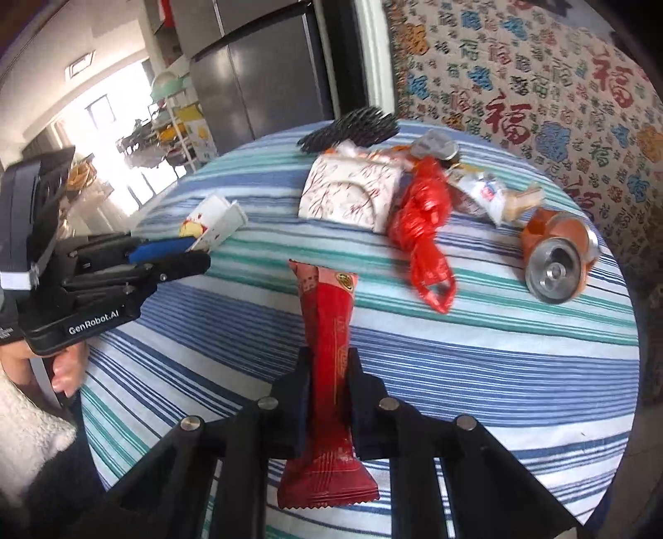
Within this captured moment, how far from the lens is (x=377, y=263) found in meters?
0.196

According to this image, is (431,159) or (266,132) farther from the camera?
(266,132)

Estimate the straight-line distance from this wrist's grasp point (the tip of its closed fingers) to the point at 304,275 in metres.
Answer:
0.045

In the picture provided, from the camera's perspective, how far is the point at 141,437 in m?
0.128

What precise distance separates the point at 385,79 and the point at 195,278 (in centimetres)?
63.9

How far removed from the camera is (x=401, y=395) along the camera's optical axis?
5.32 inches

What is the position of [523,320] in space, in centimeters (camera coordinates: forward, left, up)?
(14.7, -14.6, -2.5)

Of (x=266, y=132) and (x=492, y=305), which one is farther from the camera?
(x=266, y=132)

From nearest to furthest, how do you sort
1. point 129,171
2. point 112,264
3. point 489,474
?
1. point 489,474
2. point 112,264
3. point 129,171

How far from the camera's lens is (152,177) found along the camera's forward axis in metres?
2.625

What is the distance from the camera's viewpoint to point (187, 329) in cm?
18.1

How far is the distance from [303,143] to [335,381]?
0.273 metres

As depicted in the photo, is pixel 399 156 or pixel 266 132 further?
pixel 266 132

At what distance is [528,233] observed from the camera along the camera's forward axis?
0.174m

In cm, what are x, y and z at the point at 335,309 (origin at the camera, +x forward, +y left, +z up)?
(11.7, -0.4, -1.0)

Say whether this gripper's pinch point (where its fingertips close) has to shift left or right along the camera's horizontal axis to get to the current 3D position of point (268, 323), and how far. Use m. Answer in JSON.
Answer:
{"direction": "left", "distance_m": 0.043}

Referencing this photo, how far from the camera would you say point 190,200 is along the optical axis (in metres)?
0.309

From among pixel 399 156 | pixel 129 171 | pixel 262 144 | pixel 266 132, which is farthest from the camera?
pixel 129 171

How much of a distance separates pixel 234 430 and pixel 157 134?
88.14 inches

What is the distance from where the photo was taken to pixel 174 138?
142.9 centimetres

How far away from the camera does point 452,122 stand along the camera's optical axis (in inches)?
18.82

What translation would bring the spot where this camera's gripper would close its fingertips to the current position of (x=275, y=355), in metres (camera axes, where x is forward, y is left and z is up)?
(0.032, 0.035, -0.009)

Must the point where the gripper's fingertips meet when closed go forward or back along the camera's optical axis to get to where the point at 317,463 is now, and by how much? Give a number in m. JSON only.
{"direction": "back", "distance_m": 0.055}

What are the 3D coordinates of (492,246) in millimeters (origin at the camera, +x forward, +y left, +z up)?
(191, -146, 36)

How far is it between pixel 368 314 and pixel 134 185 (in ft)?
12.646

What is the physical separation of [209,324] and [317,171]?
0.163m

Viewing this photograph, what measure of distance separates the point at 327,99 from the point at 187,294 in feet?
2.284
